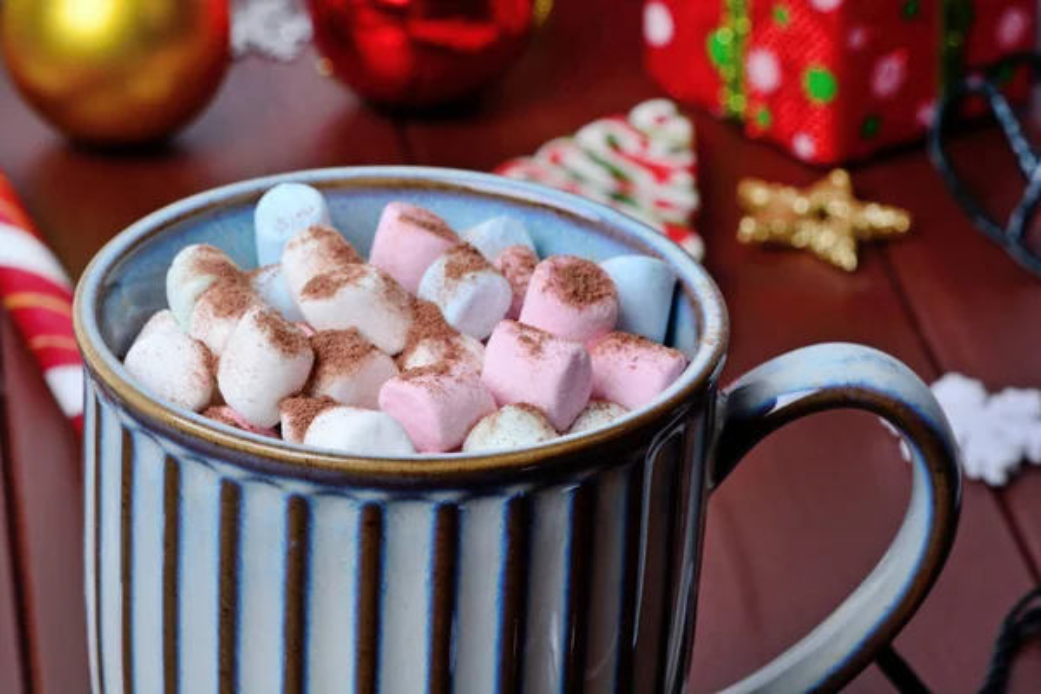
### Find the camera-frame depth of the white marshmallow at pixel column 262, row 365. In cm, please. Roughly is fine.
29 centimeters or so.

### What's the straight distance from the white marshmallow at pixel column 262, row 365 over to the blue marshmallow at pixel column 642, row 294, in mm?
Best guess: 55 millimeters.

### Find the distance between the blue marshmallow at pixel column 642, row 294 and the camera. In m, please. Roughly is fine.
Estimated at 0.31 meters.

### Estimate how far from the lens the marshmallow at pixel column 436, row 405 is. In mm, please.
Close to 291 millimeters.

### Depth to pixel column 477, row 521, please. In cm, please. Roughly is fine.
Looks like 28 centimeters.

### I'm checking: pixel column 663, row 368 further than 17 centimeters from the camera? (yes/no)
yes

